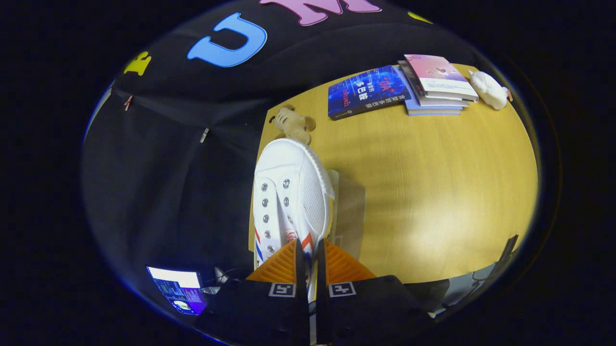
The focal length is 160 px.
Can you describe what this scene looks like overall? A fisheye view looks down on a light wooden table with several things on it, including a white shoe, some books and small soft-looking figures. A gripper with orange ridged fingers reaches in from the bottom. Behind the table is dark fabric with large colorful letters, and a lit screen glows at the lower left.
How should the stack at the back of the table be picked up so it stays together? Support it from below and keep it level.
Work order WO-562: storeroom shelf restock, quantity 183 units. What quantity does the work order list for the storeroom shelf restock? The work order lists a quantity of 183 units.
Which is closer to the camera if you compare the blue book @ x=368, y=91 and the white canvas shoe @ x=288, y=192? the white canvas shoe
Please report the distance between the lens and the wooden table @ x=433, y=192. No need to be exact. 27 cm
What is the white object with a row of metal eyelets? A shoe
